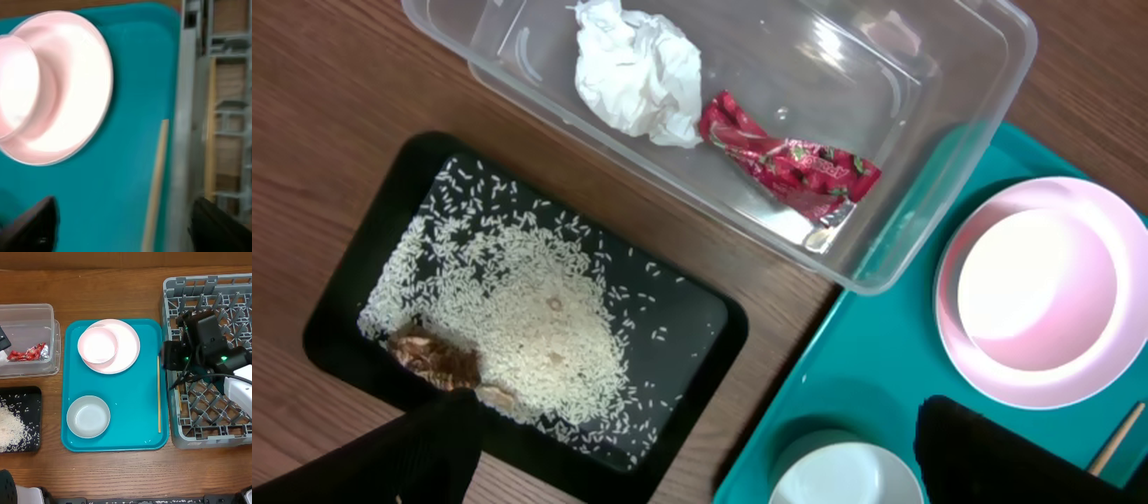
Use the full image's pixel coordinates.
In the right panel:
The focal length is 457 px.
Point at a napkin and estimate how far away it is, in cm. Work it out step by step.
Pixel: (633, 73)
Opposite edges: (576, 75), (700, 72)
Apparent size = sqrt((700 - 576)**2 + (75 - 72)**2) = 124 px
Actual size ~ 8.5 cm
Distance from the camera = focal length * actual size / apparent size = 457 * 8.5 / 124 = 31.3 cm
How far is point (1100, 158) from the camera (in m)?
0.374
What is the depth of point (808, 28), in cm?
34.7
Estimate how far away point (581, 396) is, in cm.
36.0
